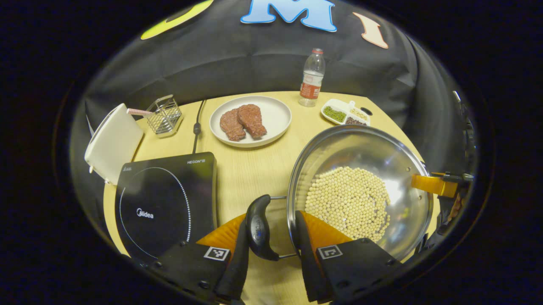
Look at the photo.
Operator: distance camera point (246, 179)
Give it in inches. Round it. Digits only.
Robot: 10
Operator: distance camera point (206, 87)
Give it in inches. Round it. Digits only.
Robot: 16
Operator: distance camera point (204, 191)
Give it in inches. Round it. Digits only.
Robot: 7
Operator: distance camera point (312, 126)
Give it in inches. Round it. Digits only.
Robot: 14
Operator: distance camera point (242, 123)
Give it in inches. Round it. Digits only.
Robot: 12
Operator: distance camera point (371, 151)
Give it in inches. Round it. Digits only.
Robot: 8
